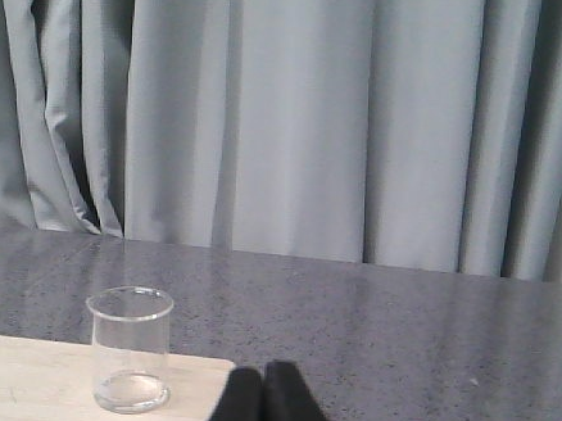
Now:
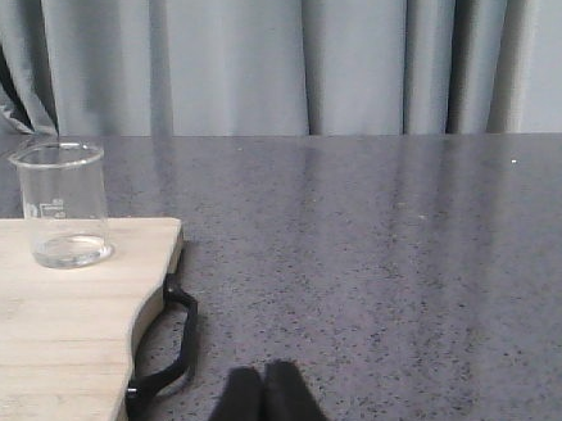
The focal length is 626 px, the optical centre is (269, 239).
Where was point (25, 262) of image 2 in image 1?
[85, 400]
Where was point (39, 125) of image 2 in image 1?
[107, 227]
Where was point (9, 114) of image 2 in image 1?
[81, 215]
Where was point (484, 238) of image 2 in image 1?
[537, 417]
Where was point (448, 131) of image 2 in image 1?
[504, 274]
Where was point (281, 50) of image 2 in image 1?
[344, 182]
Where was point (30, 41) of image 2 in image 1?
[110, 152]
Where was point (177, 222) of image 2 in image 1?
[232, 366]
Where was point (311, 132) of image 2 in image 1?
[365, 259]
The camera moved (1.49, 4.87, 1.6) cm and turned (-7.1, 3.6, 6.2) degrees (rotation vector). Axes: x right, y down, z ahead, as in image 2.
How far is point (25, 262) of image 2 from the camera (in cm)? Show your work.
In image 1: (85, 400)
Lens distortion: small
With the camera's turn undone = (85, 400) rotated by (7.1, -3.6, -6.2) degrees = (61, 343)
Parallax in y = 343 - 262 = 81 px
Pixels from centre = 343 - 239 = 104 px
Depth = (focal length * move down - pixels from centre * move ahead) / parallax = (626 * 4.87 - 104 * 1.6) / 81 = (3048.62 - 166.4) / 81 = 2882.22 / 81 = 35.6 cm
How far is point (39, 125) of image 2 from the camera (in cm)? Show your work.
In image 1: (107, 227)
Lens distortion: small
With the camera's turn undone = (107, 227) rotated by (7.1, -3.6, -6.2) degrees = (58, 168)
Parallax in y = 168 - 125 = 43 px
Pixels from centre = 168 - 239 = -71 px
Depth = (focal length * move down - pixels from centre * move ahead) / parallax = (626 * 4.87 - (-71) * 1.6) / 43 = (3048.62 - (-113.6)) / 43 = 3162.22 / 43 = 73.5 cm
